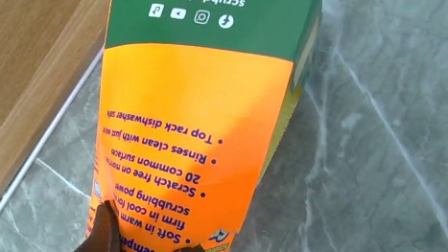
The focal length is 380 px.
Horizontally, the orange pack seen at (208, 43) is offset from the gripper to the right.
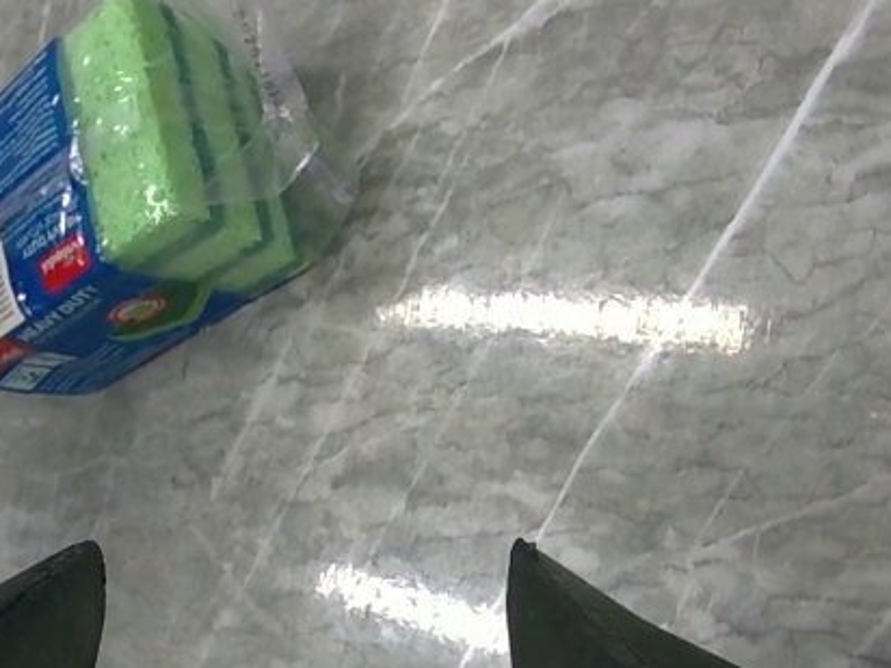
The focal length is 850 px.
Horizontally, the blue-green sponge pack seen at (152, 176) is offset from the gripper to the left.
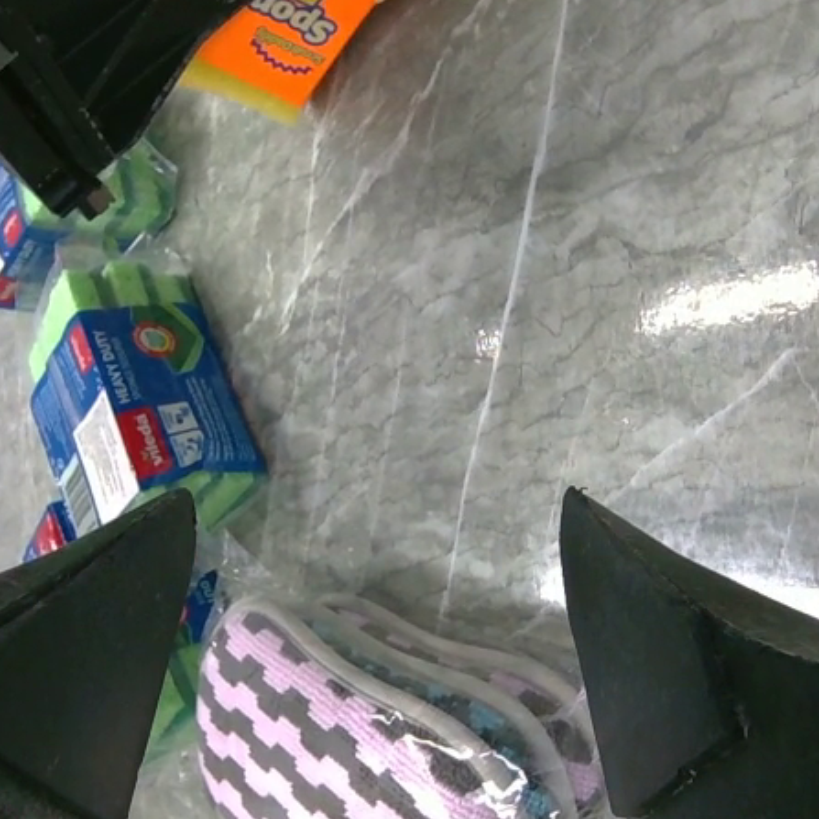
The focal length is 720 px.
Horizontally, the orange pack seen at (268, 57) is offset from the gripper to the left.
